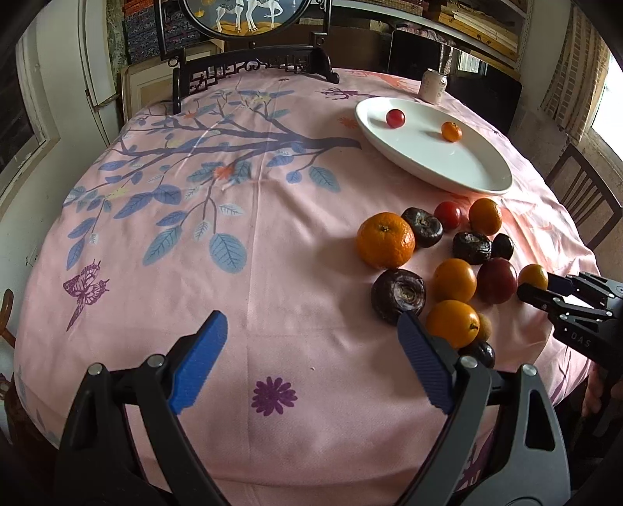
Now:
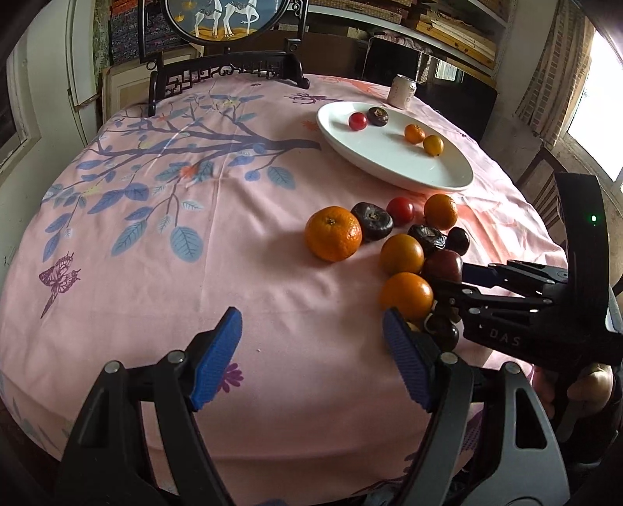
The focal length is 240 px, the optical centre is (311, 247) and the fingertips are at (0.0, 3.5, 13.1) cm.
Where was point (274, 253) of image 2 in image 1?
[324, 263]
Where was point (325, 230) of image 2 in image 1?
[379, 237]
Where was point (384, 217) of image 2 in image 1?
[434, 224]
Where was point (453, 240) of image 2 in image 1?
[498, 246]
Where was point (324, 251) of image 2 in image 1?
[378, 260]
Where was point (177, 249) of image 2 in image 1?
[217, 258]
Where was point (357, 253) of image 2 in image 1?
[410, 260]
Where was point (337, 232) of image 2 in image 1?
[391, 240]
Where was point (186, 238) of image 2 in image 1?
[227, 246]
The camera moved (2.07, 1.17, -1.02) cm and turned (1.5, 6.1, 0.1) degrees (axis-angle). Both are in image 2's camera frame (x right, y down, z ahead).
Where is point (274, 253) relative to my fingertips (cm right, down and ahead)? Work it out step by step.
In image 1: (324, 263)
Lens distortion: small
Without the rotation = (324, 263) rotated by (-1.5, -6.1, -0.1) degrees = (298, 269)
Disparity in x = 298 - 274 = 24 px
Pixels from centre = 298 - 311 = -13 px
Depth = (focal length · move right - pixels from centre · move ahead) / disparity = (240 · 2.07 - (-13) · (-1.02)) / 24 = (496.8 - 13.26) / 24 = 483.54 / 24 = 20.1 cm
Right of the camera = (x - centre x) · depth / focal length = (274 - 311) · 20.1 / 240 = -3.1 cm
Down from the camera = (y - centre y) · depth / focal length = (253 - 247) · 20.1 / 240 = 0.5 cm
From the fingertips = (right, down, depth) - fingertips = (-3.1, 0.5, 20.1) - (0.0, 3.5, 13.1) = (-3.1, -3.0, 7.0) cm
Would closing now pinch that exact spot? no
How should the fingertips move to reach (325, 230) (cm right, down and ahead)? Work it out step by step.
In image 1: (379, 237)
Lens distortion: too large to triangulate
Depth ≈ 17.7 cm
Right of the camera = (x - centre x) · depth / focal length = (325 - 311) · 17.7 / 240 = 1.0 cm
Down from the camera = (y - centre y) · depth / focal length = (230 - 247) · 17.7 / 240 = -1.3 cm
From the fingertips = (right, down, depth) - fingertips = (1.0, -1.3, 17.7) - (0.0, 3.5, 13.1) = (1.0, -4.8, 4.6) cm
Would closing now pinch that exact spot? no
